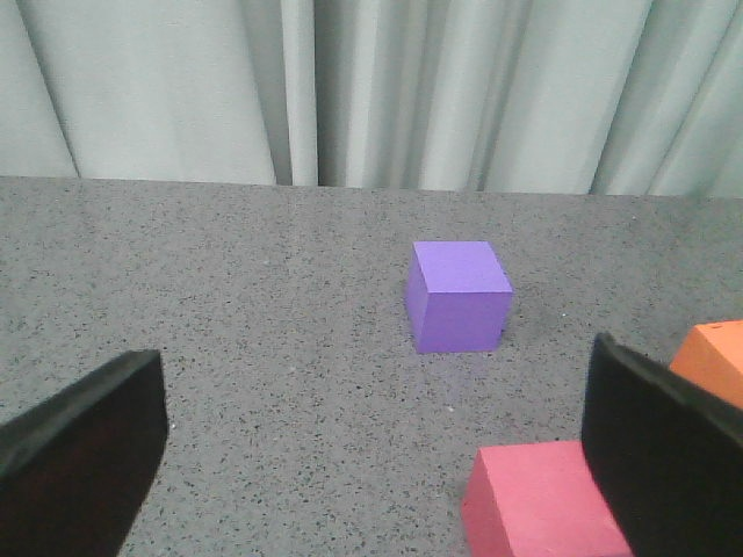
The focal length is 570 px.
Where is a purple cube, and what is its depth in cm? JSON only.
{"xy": [460, 293], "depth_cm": 39.0}
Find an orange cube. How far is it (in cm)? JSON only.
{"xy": [708, 360], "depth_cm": 37.5}
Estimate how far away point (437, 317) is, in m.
0.402
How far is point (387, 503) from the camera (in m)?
0.328
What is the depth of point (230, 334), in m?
0.422
